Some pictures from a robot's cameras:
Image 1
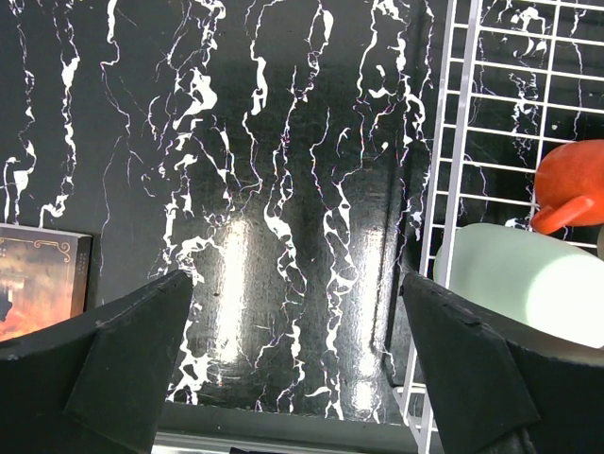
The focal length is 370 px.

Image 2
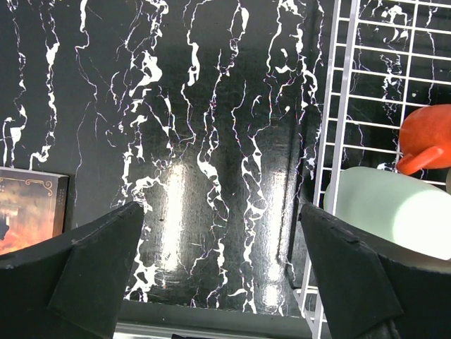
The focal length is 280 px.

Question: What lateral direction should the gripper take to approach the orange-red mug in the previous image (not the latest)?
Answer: Right

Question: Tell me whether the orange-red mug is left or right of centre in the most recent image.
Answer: Right

